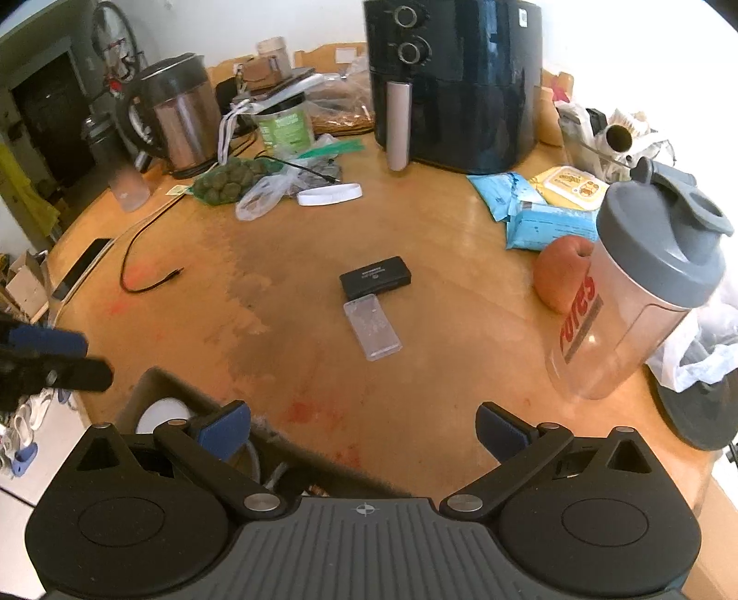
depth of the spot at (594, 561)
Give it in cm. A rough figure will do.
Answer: 3
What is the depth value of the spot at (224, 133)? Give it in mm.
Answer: 452
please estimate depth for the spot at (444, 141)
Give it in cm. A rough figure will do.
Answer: 45
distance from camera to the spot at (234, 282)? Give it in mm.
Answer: 397
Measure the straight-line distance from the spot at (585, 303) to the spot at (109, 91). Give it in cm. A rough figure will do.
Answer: 279
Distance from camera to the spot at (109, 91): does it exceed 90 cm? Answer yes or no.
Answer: yes
